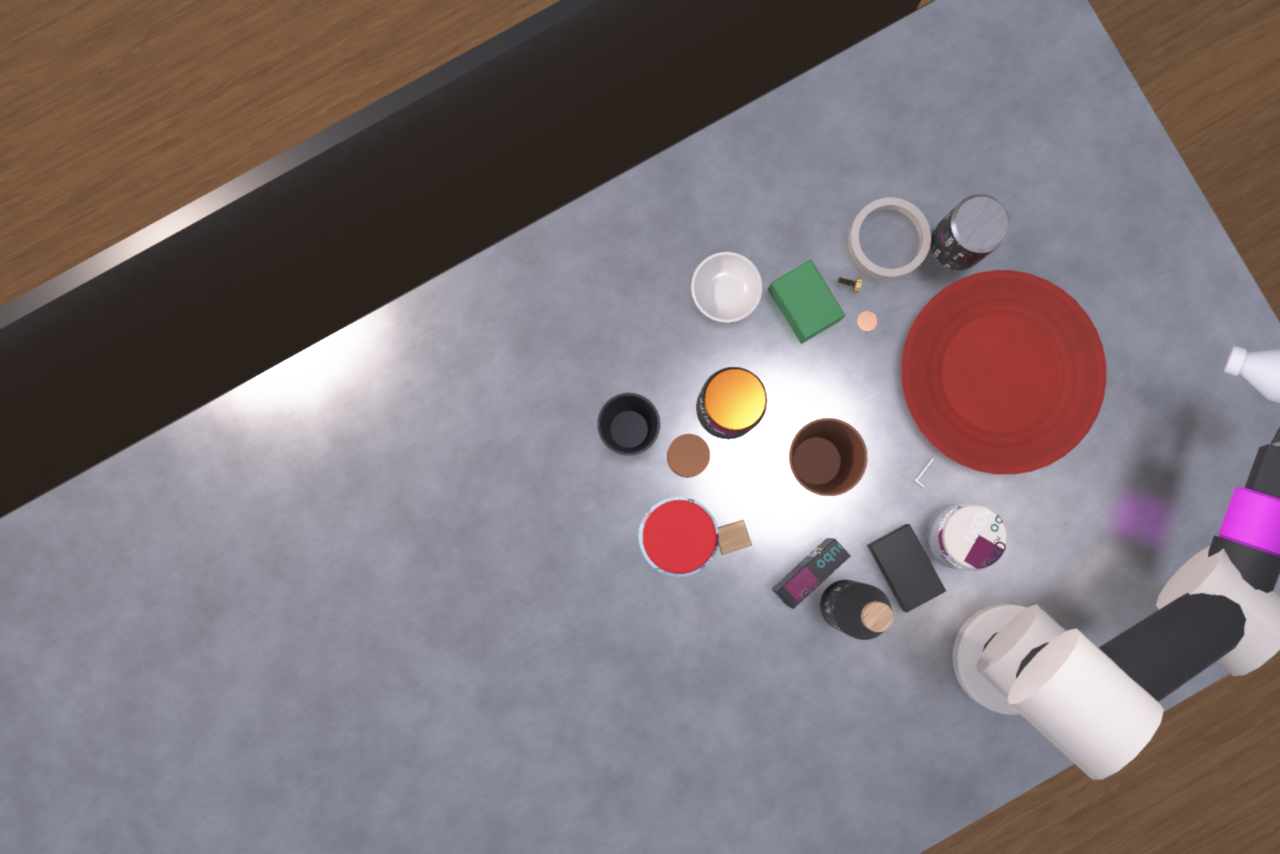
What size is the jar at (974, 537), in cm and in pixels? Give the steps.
Physical span ≈ 9.1 cm
Edges: (926, 537), (1007, 537)
Span in the image = 1007 - 926 = 81 px
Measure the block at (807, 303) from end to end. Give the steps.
Physical span ≈ 7.8 cm
Edges: (788, 272), (823, 330)
Span in the image = sqrt((823 - 788)^2 + (330 - 272)^2) = 68 px
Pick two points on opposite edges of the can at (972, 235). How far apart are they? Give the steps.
Physical span ≈ 6.3 cm
Edges: (950, 211), (988, 253)
Span in the image = sqrt((988 - 950)^2 + (253 - 211)^2) = 57 px
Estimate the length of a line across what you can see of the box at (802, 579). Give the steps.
Physical span ≈ 9.0 cm
Edges: (781, 599), (840, 545)
Span in the image = sqrt((840 - 781)^2 + (599 - 545)^2) = 80 px
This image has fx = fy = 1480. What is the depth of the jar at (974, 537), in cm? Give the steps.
Distance = focal length * physical span / span in the image = 1480 * 9.1 / 81 = 166.3 cm
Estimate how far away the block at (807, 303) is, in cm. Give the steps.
Distance = focal length * physical span / span in the image = 1480 * 7.8 / 68 = 169.8 cm
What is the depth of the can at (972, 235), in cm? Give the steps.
Distance = focal length * physical span / span in the image = 1480 * 6.3 / 57 = 163.6 cm
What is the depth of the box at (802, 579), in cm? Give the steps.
Distance = focal length * physical span / span in the image = 1480 * 9.0 / 80 = 166.5 cm
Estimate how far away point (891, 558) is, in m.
1.706
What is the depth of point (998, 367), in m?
1.745
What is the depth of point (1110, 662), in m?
1.365
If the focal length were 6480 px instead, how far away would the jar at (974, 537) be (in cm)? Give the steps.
Distance = focal length * physical span / span in the image = 6480 * 9.1 / 81 = 728.0 cm
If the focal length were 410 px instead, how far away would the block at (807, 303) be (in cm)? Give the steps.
Distance = focal length * physical span / span in the image = 410 * 7.8 / 68 = 47.0 cm
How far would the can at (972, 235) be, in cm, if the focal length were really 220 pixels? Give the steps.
Distance = focal length * physical span / span in the image = 220 * 6.3 / 57 = 24.3 cm
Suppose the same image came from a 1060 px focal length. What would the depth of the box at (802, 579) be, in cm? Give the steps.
Distance = focal length * physical span / span in the image = 1060 * 9.0 / 80 = 119.2 cm
